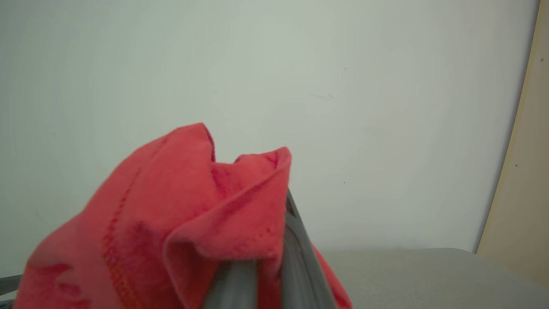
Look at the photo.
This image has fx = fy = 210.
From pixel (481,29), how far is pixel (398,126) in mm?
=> 485
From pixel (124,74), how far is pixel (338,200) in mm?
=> 771
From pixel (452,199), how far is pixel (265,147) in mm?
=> 792
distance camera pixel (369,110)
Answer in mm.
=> 713
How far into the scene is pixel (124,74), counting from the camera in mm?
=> 573
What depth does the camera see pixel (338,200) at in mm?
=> 759
